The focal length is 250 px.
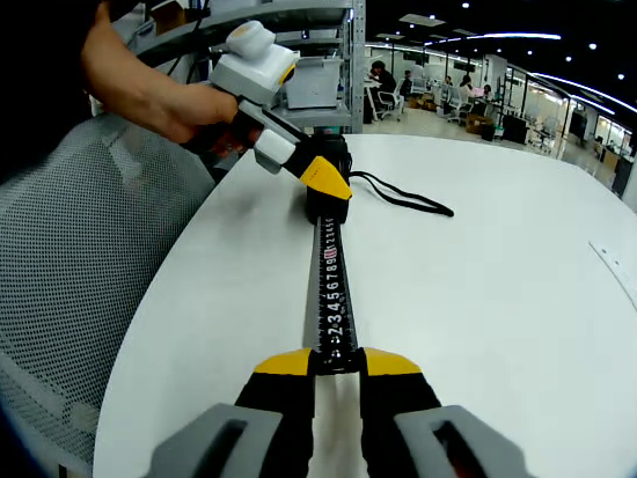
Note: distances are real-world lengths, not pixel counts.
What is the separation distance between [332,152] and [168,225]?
230 millimetres

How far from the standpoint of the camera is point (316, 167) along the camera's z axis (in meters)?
0.210

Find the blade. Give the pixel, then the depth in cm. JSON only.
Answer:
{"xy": [331, 277], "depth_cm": 17.3}

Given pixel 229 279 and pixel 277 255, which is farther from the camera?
pixel 277 255

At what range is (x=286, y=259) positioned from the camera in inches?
8.85

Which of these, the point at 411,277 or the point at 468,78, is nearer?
the point at 411,277

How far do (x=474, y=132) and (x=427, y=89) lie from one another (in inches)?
80.21

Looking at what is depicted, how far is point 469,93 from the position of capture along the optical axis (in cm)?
356.7

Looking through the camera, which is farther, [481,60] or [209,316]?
[481,60]

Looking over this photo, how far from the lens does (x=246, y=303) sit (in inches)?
7.35

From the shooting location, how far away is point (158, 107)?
7.02 inches

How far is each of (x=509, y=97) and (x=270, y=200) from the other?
243.19 inches

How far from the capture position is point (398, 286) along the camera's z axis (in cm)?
19.1

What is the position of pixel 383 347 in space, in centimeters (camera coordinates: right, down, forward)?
(4.3, 7.4, 15.0)

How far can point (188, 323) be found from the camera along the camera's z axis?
0.170 meters

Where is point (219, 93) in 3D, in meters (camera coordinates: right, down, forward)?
(-0.099, -0.140, 0.193)

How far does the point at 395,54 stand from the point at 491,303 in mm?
6563

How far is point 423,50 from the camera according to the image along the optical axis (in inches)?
172.48
